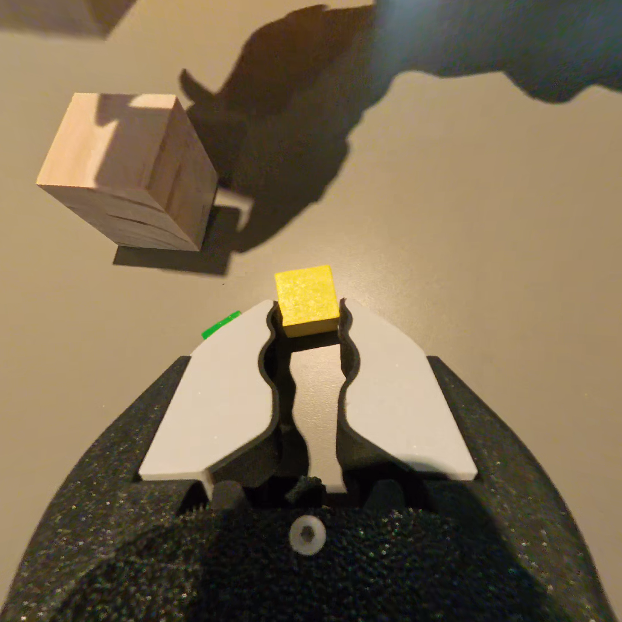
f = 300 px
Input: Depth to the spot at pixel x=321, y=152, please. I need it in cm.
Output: 18.9 centimeters
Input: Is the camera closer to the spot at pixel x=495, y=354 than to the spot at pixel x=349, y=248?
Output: yes
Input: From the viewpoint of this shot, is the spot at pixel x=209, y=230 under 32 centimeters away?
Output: yes
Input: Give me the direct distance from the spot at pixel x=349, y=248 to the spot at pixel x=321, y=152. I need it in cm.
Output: 6.7 centimeters
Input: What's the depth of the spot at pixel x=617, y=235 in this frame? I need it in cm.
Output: 15.6 centimeters
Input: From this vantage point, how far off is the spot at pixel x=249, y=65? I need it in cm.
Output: 21.8 centimeters
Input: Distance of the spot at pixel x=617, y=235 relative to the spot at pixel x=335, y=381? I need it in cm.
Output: 16.1 centimeters
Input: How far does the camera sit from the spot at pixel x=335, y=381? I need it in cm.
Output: 14.4 centimeters
